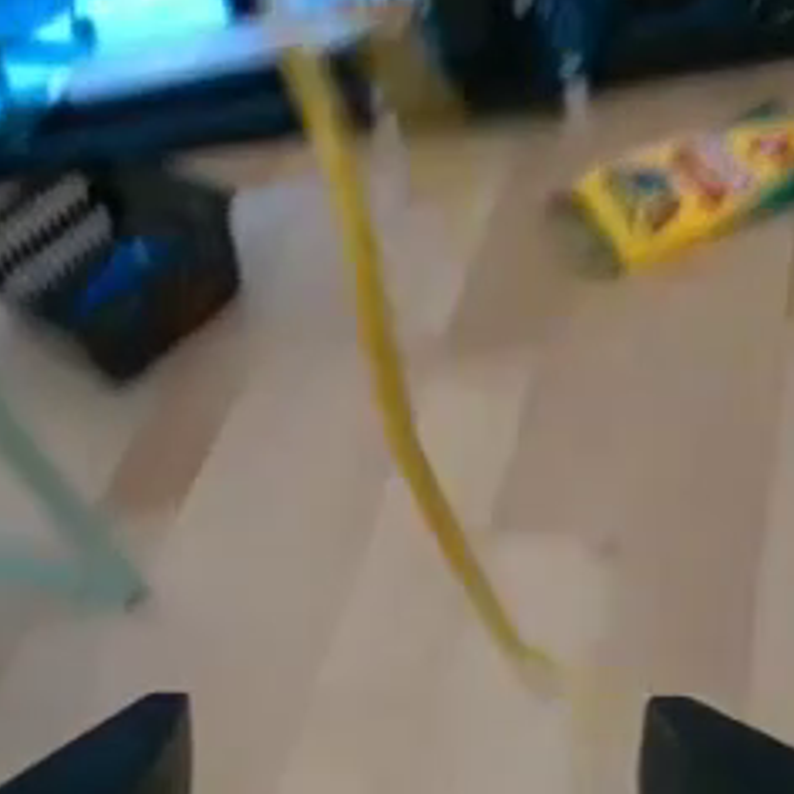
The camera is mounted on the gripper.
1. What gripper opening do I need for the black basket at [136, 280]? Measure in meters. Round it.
0.11 m
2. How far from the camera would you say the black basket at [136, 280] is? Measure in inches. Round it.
21 in
